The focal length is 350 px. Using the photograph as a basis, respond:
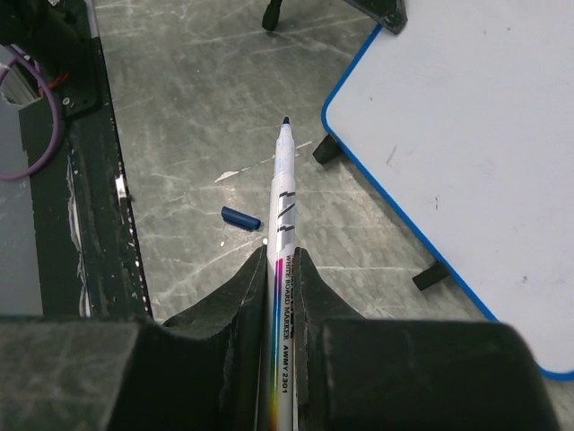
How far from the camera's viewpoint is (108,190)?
403 mm

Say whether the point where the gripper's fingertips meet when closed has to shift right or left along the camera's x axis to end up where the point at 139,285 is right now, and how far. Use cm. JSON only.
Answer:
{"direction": "left", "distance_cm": 15.5}

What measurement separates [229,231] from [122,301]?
13.2 cm

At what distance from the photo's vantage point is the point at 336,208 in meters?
0.348

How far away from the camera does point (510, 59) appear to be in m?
0.247

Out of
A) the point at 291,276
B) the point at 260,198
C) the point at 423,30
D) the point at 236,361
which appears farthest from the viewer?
the point at 260,198

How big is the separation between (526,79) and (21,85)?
58.2cm

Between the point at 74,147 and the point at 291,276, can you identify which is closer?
the point at 291,276

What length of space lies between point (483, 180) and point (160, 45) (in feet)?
1.365

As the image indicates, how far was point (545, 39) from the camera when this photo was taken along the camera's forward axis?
23.5 centimetres

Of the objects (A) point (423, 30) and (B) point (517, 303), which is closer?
(B) point (517, 303)

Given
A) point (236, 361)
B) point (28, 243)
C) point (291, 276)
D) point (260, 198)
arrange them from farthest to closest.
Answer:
1. point (28, 243)
2. point (260, 198)
3. point (291, 276)
4. point (236, 361)

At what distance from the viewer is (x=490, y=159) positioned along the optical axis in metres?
0.261

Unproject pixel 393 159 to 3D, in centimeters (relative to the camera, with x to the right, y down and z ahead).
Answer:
(8.8, -4.8, 31.2)

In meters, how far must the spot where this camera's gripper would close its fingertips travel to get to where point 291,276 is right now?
0.027

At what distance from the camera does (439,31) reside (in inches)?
10.74

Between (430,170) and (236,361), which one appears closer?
(236,361)

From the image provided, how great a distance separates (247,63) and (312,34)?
0.273 ft

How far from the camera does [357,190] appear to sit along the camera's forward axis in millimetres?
349

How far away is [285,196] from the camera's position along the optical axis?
0.137 meters

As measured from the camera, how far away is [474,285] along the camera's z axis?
27.3cm

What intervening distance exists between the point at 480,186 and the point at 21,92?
56.6 cm

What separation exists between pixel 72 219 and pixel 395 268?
0.358m

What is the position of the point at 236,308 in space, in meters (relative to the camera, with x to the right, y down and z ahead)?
(-0.014, 0.023, 0.086)

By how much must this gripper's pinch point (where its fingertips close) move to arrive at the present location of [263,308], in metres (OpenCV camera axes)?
(-0.005, 0.013, -0.031)

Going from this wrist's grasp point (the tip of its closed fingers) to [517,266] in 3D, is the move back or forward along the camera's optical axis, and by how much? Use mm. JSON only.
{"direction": "forward", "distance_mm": 103}

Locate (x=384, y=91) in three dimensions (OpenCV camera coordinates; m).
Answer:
(0.080, -0.108, 0.310)
